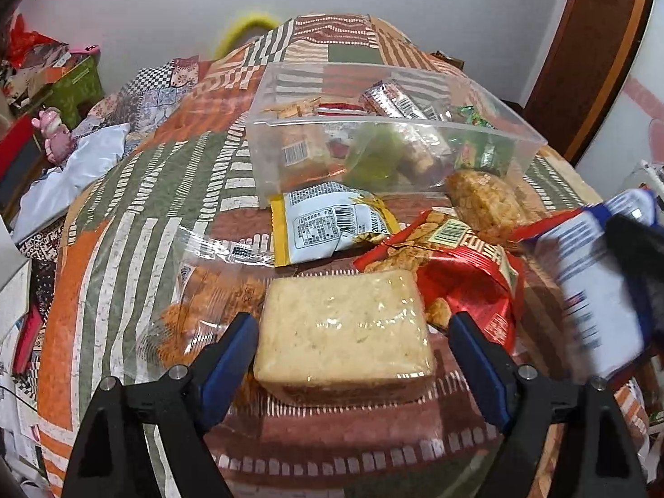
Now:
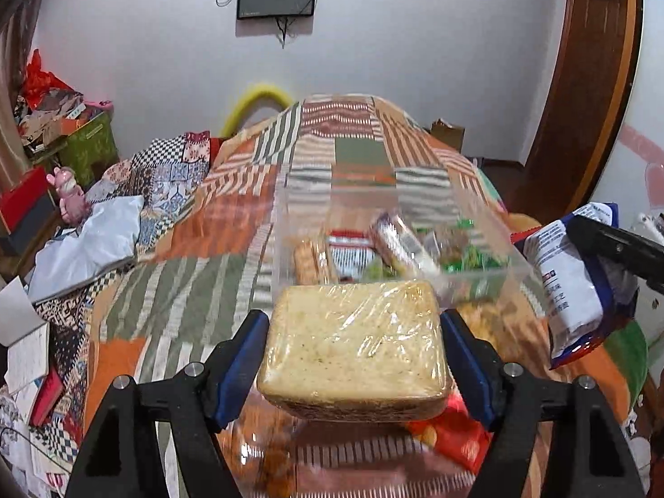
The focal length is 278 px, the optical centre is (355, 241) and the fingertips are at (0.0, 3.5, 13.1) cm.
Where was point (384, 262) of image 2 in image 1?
[377, 115]
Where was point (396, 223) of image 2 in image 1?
[392, 90]
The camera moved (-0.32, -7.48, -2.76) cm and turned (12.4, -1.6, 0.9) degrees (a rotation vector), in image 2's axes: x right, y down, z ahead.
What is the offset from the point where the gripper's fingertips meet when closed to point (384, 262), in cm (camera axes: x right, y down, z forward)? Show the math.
In image 1: (377, 115)
Lens distortion: too large to triangulate
Estimated depth ≈ 29.0 cm
Right of the camera = (x - centre x) · depth / focal length = (384 - 355) · 29.0 / 278 = 3.0 cm
Down from the camera = (y - centre y) · depth / focal length = (262 - 241) · 29.0 / 278 = 2.2 cm
Offset = (right, down, depth) - fingertips = (3.0, 2.2, 29.0) - (0.0, 3.5, 13.1) = (3.0, -1.3, 15.9) cm
Between the fingers? no
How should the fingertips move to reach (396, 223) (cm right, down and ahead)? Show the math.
In image 1: (392, 90)
Lens distortion: too large to triangulate
Estimated depth ≈ 29.5 cm
Right of the camera = (x - centre x) · depth / focal length = (396 - 355) · 29.5 / 278 = 4.4 cm
Down from the camera = (y - centre y) · depth / focal length = (223 - 241) · 29.5 / 278 = -1.9 cm
Offset = (right, down, depth) - fingertips = (4.4, -1.9, 29.5) - (0.0, 3.5, 13.1) = (4.4, -5.4, 16.4) cm
Between the fingers? no
